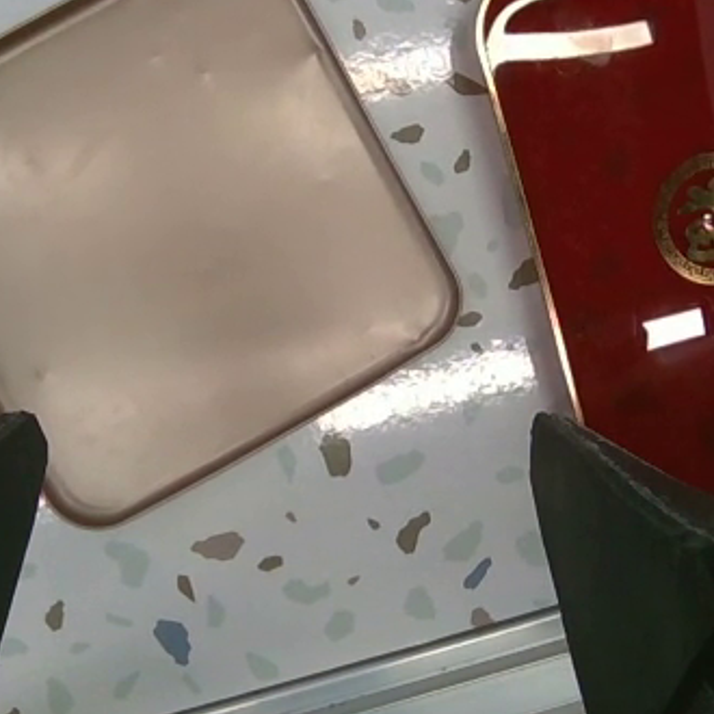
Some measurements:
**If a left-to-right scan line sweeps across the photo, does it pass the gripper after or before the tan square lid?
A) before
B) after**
B

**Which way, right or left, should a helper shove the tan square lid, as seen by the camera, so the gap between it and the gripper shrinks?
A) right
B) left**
A

